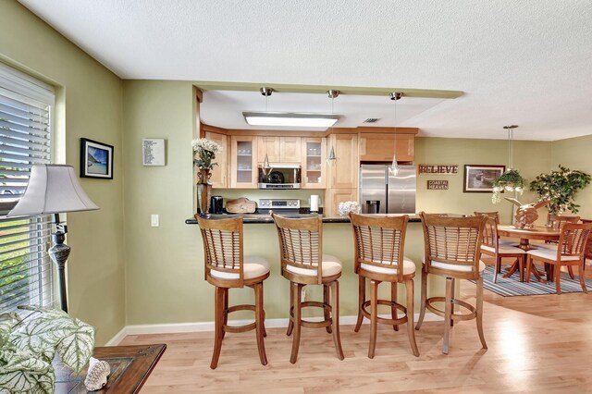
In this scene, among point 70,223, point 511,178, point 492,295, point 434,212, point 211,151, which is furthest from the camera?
point 434,212

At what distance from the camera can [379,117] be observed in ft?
12.8

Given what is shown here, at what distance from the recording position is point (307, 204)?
17.3ft

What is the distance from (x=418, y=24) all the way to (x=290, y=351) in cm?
252

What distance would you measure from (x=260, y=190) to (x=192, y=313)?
9.37ft

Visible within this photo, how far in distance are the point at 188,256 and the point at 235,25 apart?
6.39 ft

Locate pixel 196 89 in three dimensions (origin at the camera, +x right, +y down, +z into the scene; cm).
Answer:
(-97, -105, 263)

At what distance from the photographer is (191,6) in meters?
1.50

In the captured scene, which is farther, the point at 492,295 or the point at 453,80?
the point at 492,295

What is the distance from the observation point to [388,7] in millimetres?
1494

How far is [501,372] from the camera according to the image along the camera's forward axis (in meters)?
2.00

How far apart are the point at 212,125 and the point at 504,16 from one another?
384cm

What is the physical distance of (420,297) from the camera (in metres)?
2.72

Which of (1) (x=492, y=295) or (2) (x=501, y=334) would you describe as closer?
(2) (x=501, y=334)

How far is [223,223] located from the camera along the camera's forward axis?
1.85m

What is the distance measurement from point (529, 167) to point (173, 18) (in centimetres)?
684

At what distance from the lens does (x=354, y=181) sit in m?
4.60

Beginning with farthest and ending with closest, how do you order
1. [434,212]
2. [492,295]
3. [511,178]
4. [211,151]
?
[434,212]
[511,178]
[492,295]
[211,151]

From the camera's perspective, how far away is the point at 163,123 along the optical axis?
251cm

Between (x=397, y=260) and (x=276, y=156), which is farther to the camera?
(x=276, y=156)

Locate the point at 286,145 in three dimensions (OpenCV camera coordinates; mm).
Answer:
(-173, -913, 4805)

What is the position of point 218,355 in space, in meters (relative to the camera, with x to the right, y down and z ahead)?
(-0.58, 1.20, 2.04)

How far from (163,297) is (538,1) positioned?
3406 millimetres
